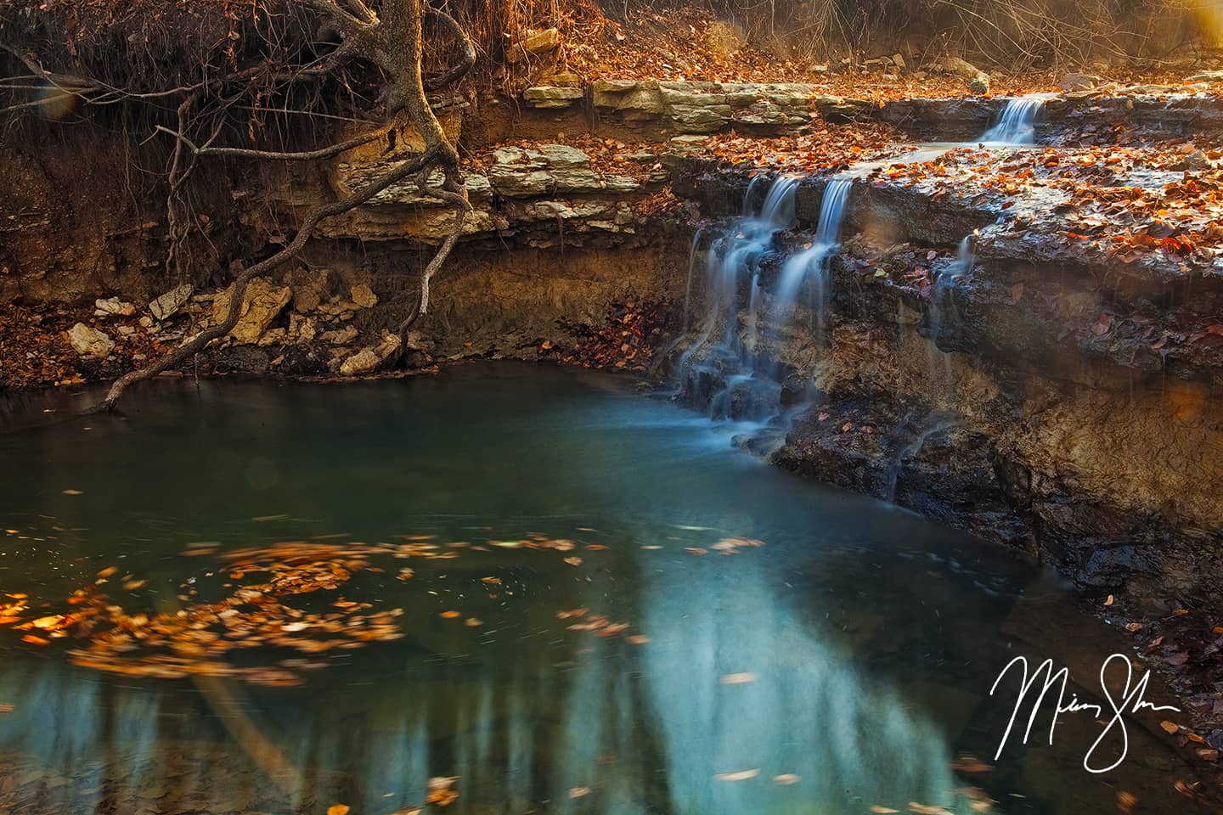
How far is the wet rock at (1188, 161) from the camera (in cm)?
778.1
